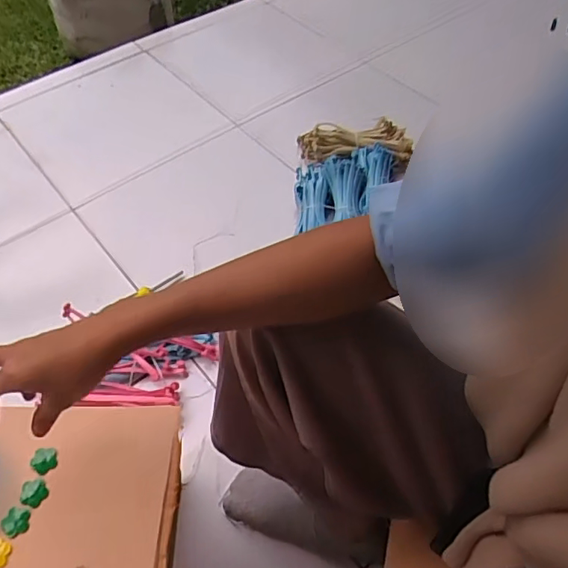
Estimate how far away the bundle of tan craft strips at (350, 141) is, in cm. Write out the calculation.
Edge pixels: (297, 139), (412, 140)
True size ≈ 23.5 cm
Apparent size = √((412 − 297)² + (140 − 139)²) = 115 px
Focal length ≈ 520 px
Depth = focal length × true size / apparent size = 520 × 23.5 / 115 = 106.3 cm
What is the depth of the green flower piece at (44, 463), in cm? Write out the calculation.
Edge pixels: (29, 462), (57, 462)
True size ≈ 2.6 cm
Apparent size = 57 − 29 = 28 px
Depth = focal length × true size / apparent size = 520 × 2.6 / 28 = 48.3 cm
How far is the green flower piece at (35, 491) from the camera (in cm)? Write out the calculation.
Edge pixels: (34, 479), (34, 508)
True size ≈ 2.6 cm
Apparent size = 508 − 479 = 29 px
Depth = focal length × true size / apparent size = 520 × 2.6 / 29 = 46.6 cm
